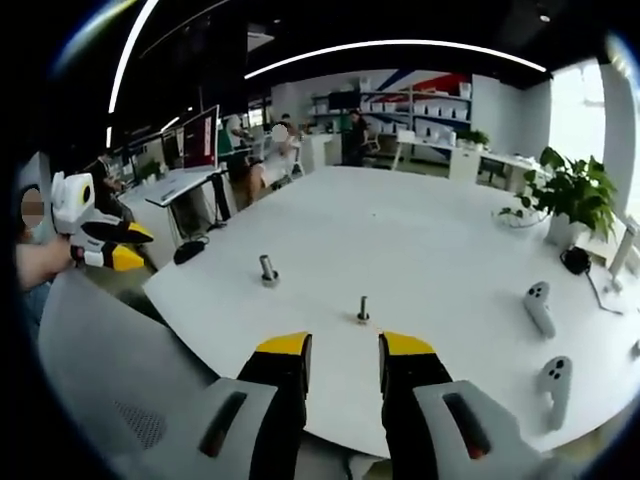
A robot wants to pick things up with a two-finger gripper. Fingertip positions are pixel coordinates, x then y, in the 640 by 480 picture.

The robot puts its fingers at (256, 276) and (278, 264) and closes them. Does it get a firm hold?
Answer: Yes

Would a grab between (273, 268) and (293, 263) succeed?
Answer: No

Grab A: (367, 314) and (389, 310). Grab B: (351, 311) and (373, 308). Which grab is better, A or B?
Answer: B

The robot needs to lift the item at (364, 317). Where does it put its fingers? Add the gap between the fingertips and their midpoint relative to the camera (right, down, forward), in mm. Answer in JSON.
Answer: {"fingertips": [[357, 299], [372, 321]], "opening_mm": 50, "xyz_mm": [45, 107, 314]}

